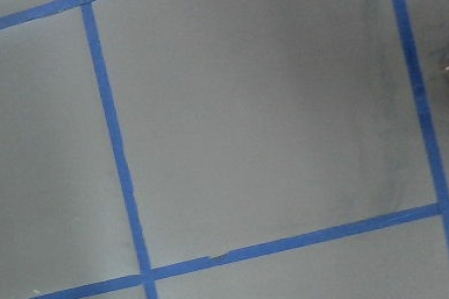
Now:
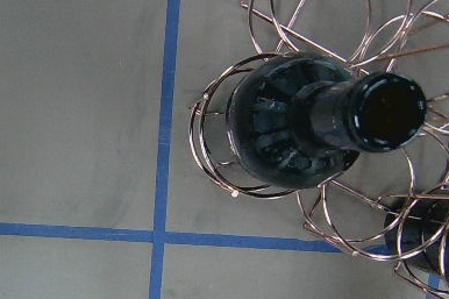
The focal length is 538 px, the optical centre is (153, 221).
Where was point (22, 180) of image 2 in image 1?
[291, 192]
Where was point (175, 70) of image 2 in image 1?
[413, 37]
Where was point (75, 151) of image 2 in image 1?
[335, 148]
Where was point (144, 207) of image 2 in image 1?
[422, 181]
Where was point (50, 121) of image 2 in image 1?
[303, 126]
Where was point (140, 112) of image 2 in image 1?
[390, 89]
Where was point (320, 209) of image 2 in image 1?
out of view
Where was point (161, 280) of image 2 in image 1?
out of view
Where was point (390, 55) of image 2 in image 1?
out of view
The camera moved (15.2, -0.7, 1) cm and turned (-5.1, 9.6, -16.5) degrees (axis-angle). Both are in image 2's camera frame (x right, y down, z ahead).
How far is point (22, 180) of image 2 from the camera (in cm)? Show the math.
In image 1: (291, 192)
Lens distortion: small
With the camera's turn undone = (291, 192) rotated by (5.1, -9.6, 16.5) degrees = (209, 173)
Parallax in x = 209 - 22 = 187 px
Pixels from centre = 209 - 153 = 56 px
Depth = (focal length * move right - pixels from centre * move ahead) / parallax = (538 * 15.2 - 56 * 1) / 187 = (8177.6 - 56) / 187 = 8121.6 / 187 = 43.4 cm
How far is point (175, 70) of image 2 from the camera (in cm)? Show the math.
In image 1: (413, 37)
Lens distortion: small
With the camera's turn undone = (413, 37) rotated by (5.1, -9.6, 16.5) degrees = (361, 64)
Parallax in x = 361 - 175 = 186 px
Pixels from centre = 361 - 153 = 208 px
Depth = (focal length * move right - pixels from centre * move ahead) / parallax = (538 * 15.2 - 208 * 1) / 186 = (8177.6 - 208) / 186 = 7969.6 / 186 = 42.8 cm
